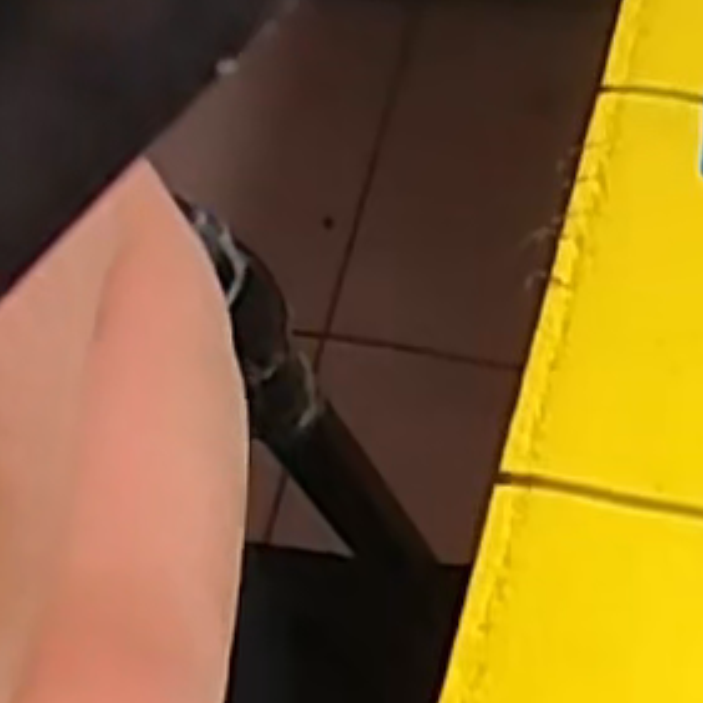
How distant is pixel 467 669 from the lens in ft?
0.968

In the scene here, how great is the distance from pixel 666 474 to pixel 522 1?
1001 millimetres

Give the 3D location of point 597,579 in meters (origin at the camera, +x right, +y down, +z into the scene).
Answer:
(0.047, 0.044, 0.301)

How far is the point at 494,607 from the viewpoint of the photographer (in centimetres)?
30.1

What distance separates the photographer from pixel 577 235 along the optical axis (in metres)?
0.340

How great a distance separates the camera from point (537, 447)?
31.6 cm

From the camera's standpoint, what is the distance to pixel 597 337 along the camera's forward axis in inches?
12.90

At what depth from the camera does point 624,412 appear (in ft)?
1.040

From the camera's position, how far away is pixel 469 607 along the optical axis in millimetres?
300

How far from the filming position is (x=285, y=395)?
0.456 m

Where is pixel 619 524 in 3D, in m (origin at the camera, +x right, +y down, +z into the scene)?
(0.052, 0.034, 0.306)

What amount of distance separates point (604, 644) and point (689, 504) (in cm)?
3.3

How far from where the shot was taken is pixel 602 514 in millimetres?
308

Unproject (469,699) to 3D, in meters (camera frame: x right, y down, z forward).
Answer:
(0.022, 0.064, 0.292)
